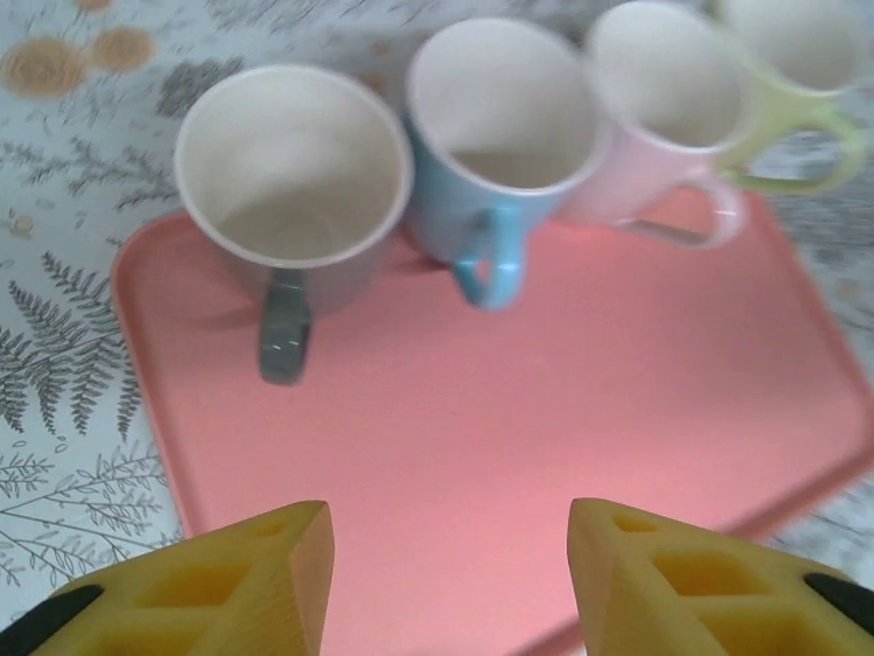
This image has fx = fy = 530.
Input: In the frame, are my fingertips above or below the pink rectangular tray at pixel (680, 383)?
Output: Below
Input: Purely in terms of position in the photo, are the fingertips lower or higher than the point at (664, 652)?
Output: Higher
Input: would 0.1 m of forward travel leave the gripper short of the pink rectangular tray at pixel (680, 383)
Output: Yep
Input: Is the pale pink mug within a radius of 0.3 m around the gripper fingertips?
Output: Yep
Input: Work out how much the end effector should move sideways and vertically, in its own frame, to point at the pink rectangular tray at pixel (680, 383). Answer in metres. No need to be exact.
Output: Right by 0.14 m / down by 0.09 m
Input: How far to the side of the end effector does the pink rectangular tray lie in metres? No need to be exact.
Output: Right by 0.14 m
